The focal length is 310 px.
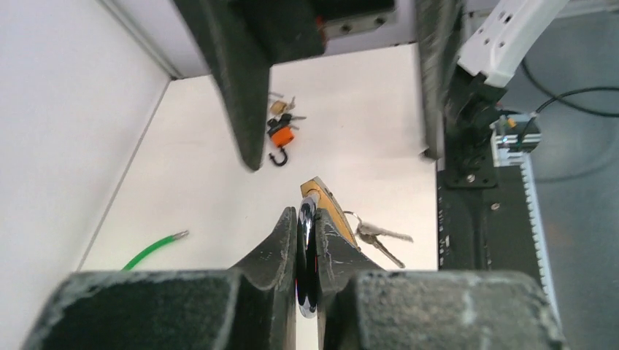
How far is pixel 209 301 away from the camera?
0.03 m

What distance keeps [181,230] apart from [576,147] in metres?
0.69

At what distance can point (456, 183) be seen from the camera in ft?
1.58

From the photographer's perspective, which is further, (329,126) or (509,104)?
(329,126)

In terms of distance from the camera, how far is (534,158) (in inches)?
18.44

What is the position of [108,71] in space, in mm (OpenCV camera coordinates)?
(-493, -255, 756)

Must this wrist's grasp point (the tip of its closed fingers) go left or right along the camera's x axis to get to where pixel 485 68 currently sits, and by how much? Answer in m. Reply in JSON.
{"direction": "right", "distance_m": 0.216}

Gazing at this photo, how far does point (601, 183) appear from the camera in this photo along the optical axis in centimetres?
42.3

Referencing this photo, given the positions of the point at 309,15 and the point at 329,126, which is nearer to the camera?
the point at 309,15

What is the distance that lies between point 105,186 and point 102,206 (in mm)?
49

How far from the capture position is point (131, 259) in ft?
2.06

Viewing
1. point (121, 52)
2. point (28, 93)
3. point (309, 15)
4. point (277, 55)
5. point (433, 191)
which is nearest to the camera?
point (309, 15)

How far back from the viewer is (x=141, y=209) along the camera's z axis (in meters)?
0.69

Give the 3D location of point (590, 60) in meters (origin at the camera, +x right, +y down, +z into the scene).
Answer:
(0.462, -0.192, 0.516)

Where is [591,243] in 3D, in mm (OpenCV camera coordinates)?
(356, 85, 395)

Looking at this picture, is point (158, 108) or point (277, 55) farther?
point (158, 108)

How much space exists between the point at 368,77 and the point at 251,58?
0.53 meters

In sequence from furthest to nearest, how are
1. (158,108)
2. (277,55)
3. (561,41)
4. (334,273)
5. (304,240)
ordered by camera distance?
(158,108), (561,41), (277,55), (304,240), (334,273)

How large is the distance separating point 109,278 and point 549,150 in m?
0.58

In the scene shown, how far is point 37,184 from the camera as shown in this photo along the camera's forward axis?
61.4 centimetres

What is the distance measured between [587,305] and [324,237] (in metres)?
0.44

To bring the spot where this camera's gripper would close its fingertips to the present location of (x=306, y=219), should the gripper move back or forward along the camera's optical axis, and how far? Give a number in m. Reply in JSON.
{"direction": "back", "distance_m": 0.024}

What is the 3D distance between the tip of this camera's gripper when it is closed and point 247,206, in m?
0.47

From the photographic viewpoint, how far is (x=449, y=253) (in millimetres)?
443

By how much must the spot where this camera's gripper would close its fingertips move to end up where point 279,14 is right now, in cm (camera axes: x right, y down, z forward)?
(-1.6, -10.7, 2.4)

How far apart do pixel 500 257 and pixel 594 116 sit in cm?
27.1

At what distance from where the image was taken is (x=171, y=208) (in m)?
0.66
